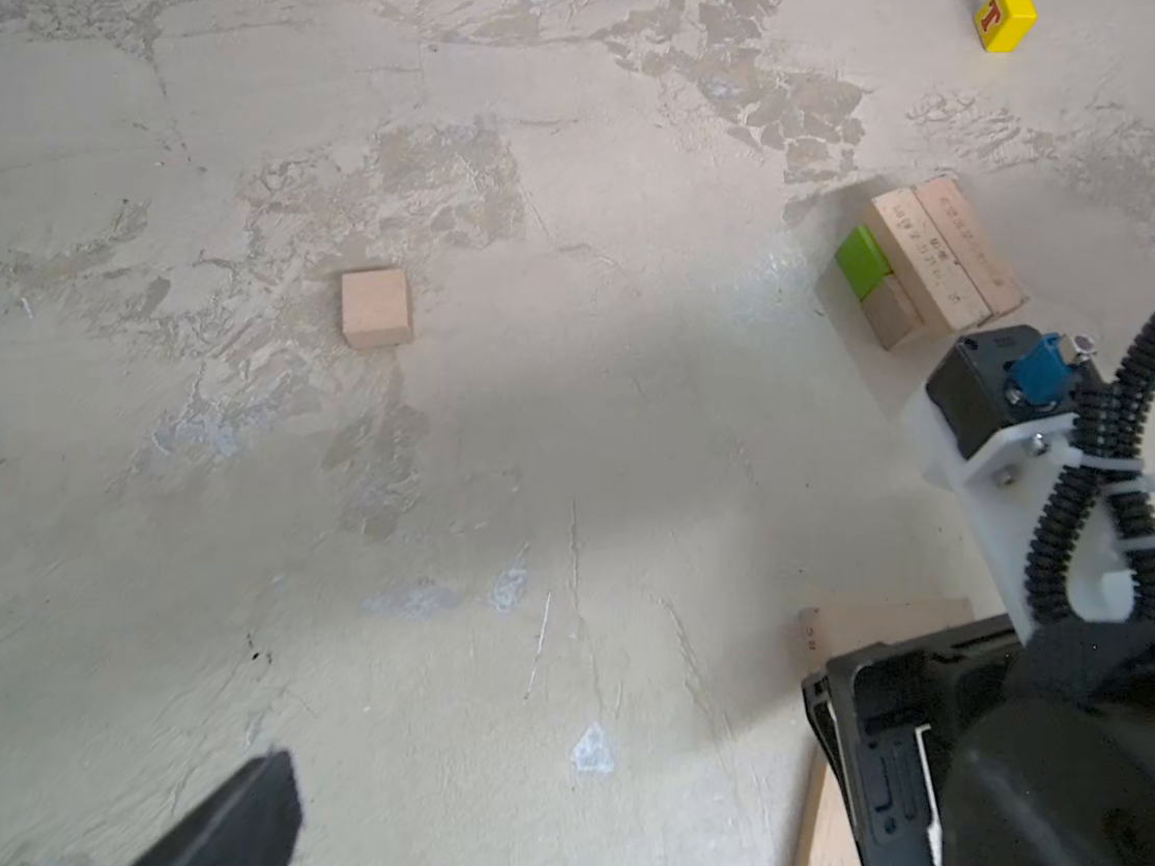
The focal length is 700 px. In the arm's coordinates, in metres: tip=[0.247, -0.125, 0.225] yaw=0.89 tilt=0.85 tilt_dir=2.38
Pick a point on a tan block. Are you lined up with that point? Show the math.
Tan block: pixel (890, 314)
Spot straight below the gripper: (565, 664)
Error right in the image ≈ 0.164 m
Error up in the image ≈ 0.155 m
Image right, in the arm's axes = (cos(yaw), sin(yaw)) = (cos(0.89), sin(0.89)) = (0.629, 0.777)
Image up, in the arm's axes = (-sin(yaw), cos(yaw)) = (-0.777, 0.629)
Move = error right × image right + error up × image up = 0.164 × (0.629, 0.777) + 0.155 × (-0.777, 0.629) = (-0.017, 0.225) m
New position = tip + move = (0.247, -0.125) + (-0.017, 0.225) = (0.230, 0.100) m
Length of the move = √((-0.017)² + 0.225²) = 0.226 m
Lined up (within 0.02 m)? 0.226 ≥ 0.02, so no
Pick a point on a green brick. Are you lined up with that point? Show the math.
Green brick: pixel (862, 257)
Spot straight below the gripper: (565, 664)
Error right in the image ≈ 0.152 m
Error up in the image ≈ 0.185 m
Image right, in the arm's axes = (cos(yaw), sin(yaw)) = (cos(0.89), sin(0.89)) = (0.629, 0.777)
Image up, in the arm's axes = (-sin(yaw), cos(yaw)) = (-0.777, 0.629)
Move = error right × image right + error up × image up = 0.152 × (0.629, 0.777) + 0.185 × (-0.777, 0.629) = (-0.048, 0.234) m
New position = tip + move = (0.247, -0.125) + (-0.048, 0.234) = (0.199, 0.109) m
Length of the move = √((-0.048)² + 0.234²) = 0.239 m
Lined up (within 0.02 m)? 0.239 ≥ 0.02, so no
